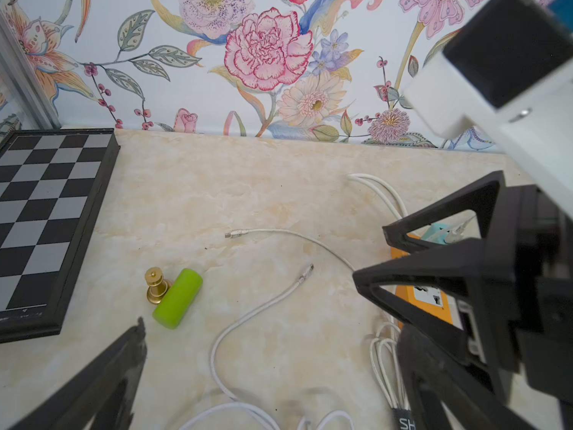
**Question:** how much do we shift the wrist sideways to center the fingers on the green cylinder at 170,310
(in metres)
**Answer:** 0.110 metres left

**Question:** How much more forward travel do the fingers need to be level with the green cylinder at 170,310? (in metres)
**Answer:** 0.133 metres

